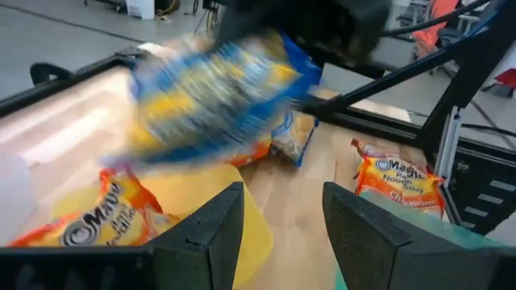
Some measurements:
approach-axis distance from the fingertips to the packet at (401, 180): 23 centimetres.
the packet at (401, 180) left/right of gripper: Right.
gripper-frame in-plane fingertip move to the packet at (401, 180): Right by 19 centimetres, then down by 11 centimetres.
